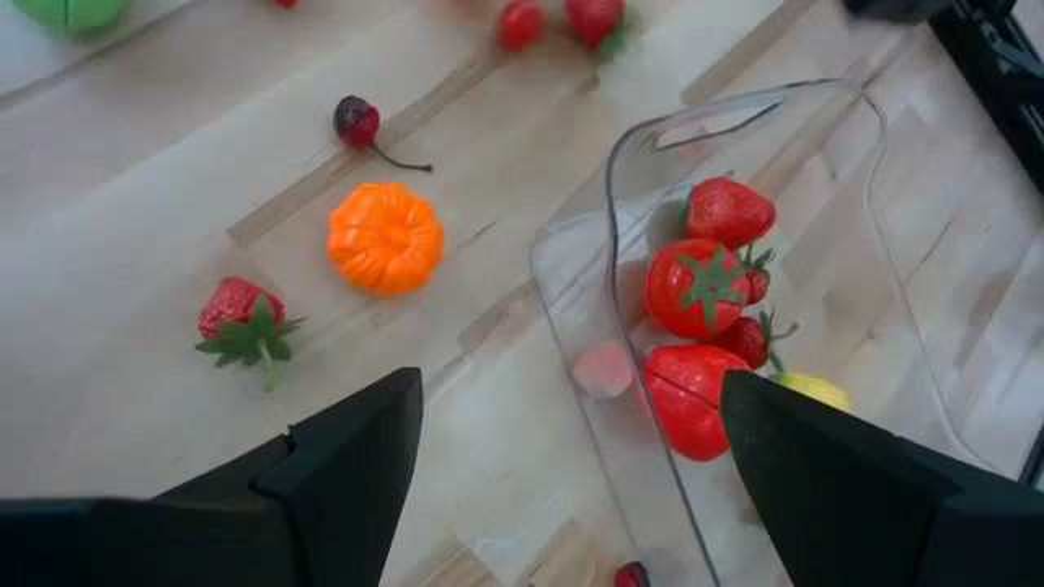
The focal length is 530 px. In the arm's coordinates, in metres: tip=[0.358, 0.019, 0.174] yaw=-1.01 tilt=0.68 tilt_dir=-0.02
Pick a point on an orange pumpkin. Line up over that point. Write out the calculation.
Orange pumpkin: pixel (385, 227)
Going straight down, the gripper lands at: (410, 403)
Offset right in the picture ≈ -0.021 m
Offset up in the picture ≈ 0.075 m
Picture right, in the arm's axes = (cos(yaw), sin(yaw)) = (cos(-1.01), sin(-1.01)) = (0.532, -0.847)
Picture up, in the arm's axes = (-sin(yaw), cos(yaw)) = (0.847, 0.532)
Move = offset right × picture right + offset up × picture up = -0.021 × (0.532, -0.847) + 0.075 × (0.847, 0.532) = (0.052, 0.058) m
Target = tip + move = (0.358, 0.019) + (0.052, 0.058) = (0.410, 0.077) m
Length of the move = √(0.052² + 0.058²) = 0.078 m
Lined up before the move (within 0.02 m)? 0.078 ≥ 0.02, so no
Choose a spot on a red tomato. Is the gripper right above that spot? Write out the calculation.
Red tomato: pixel (697, 286)
Going straight down, the gripper lands at: (410, 403)
Offset right in the picture ≈ 0.133 m
Offset up in the picture ≈ 0.058 m
Picture right, in the arm's axes = (cos(yaw), sin(yaw)) = (cos(-1.01), sin(-1.01)) = (0.532, -0.847)
Picture up, in the arm's axes = (-sin(yaw), cos(yaw)) = (0.847, 0.532)
Move = offset right × picture right + offset up × picture up = 0.133 × (0.532, -0.847) + 0.058 × (0.847, 0.532) = (0.120, -0.082) m
Target = tip + move = (0.358, 0.019) + (0.120, -0.082) = (0.478, -0.063) m
Length of the move = √(0.120² + (-0.082)²) = 0.145 m
Lined up (within 0.02 m)? 0.145 ≥ 0.02, so no
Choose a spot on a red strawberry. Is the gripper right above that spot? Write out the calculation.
Red strawberry: pixel (729, 214)
Going straight down, the gripper lands at: (410, 403)
Offset right in the picture ≈ 0.164 m
Offset up in the picture ≈ 0.104 m
Picture right, in the arm's axes = (cos(yaw), sin(yaw)) = (cos(-1.01), sin(-1.01)) = (0.532, -0.847)
Picture up, in the arm's axes = (-sin(yaw), cos(yaw)) = (0.847, 0.532)
Move = offset right × picture right + offset up × picture up = 0.164 × (0.532, -0.847) + 0.104 × (0.847, 0.532) = (0.175, -0.084) m
Target = tip + move = (0.358, 0.019) + (0.175, -0.084) = (0.533, -0.065) m
Length of the move = √(0.175² + (-0.084)²) = 0.194 m
Lined up (within 0.02 m)? 0.194 ≥ 0.02, so no
